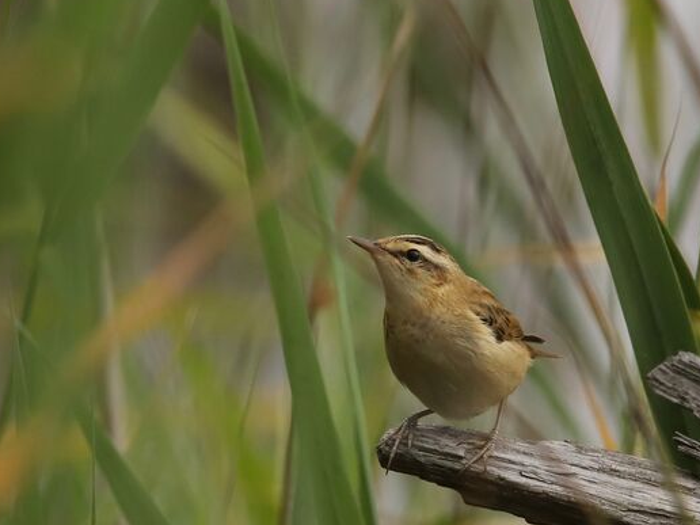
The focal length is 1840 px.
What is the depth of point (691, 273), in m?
0.682
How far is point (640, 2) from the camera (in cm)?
86.5
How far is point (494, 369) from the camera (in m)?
0.869
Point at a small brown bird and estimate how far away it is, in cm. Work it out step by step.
Pixel: (446, 335)
Opposite edges: (395, 238), (495, 436)
Apparent span = √((495 − 395)² + (436 − 238)²) = 222 px
True span ≈ 10.6 cm
Distance = focal length × true span / apparent span = 1840 × 10.6 / 222 = 87.9 cm
